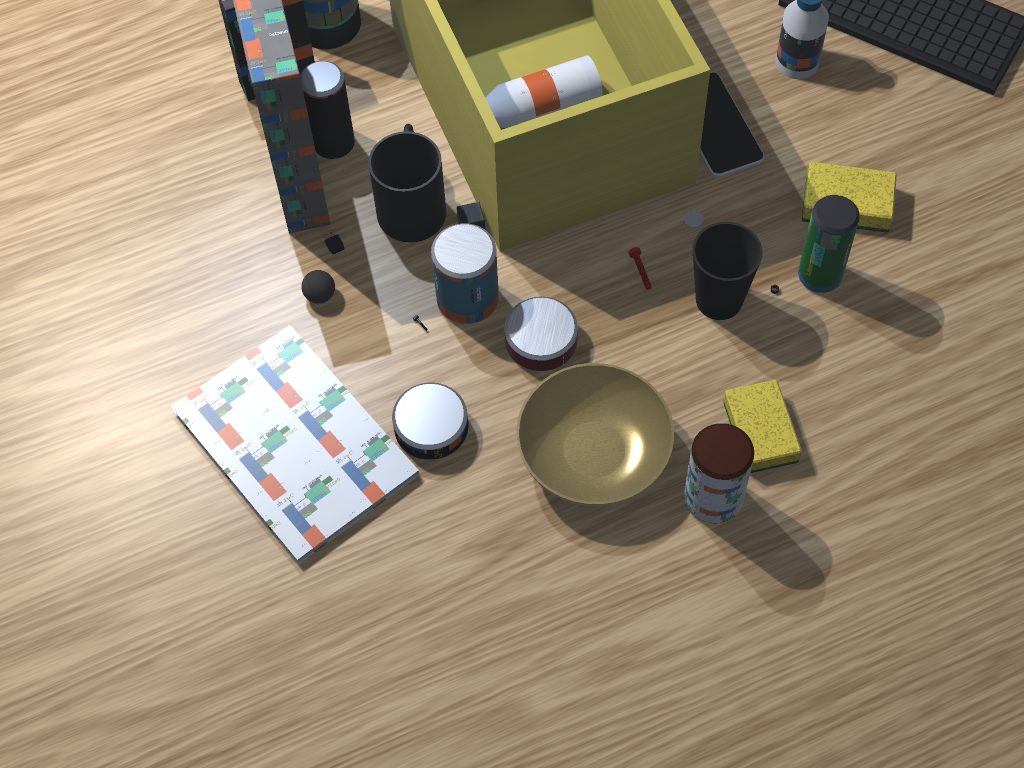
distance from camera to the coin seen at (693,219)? 2.07m
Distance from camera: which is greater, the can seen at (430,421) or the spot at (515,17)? The spot at (515,17)
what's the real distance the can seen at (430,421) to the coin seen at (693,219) 0.43m
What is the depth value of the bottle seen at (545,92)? 2.10m
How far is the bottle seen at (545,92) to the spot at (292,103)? 0.37m
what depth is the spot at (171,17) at 2.24m
